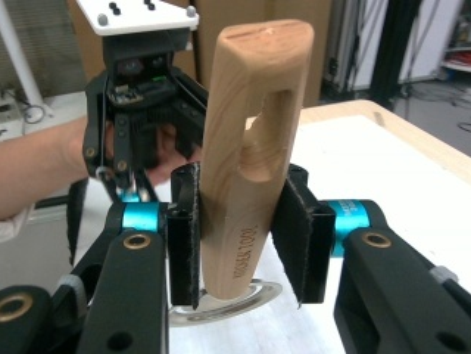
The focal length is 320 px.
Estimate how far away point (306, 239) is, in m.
0.078
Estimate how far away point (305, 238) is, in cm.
7.9
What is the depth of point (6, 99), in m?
2.315
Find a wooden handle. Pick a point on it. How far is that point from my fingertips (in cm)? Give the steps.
Where the fingertips would meet: at (228, 195), depth ~ 11.2 cm
Wooden handle: at (262, 49), depth ~ 6.6 cm
Forward = object depth - fingertip depth = 6.6 - 11.2 = -4.6 cm
Right of the fingertips ~ 0.4 cm
Down from the fingertips ~ -3.3 cm
Total distance = sqrt(forward**2 + right**2 + down**2) = sqrt((-4.6)**2 + 0.4**2 + (-3.3)**2) = 5.7 cm
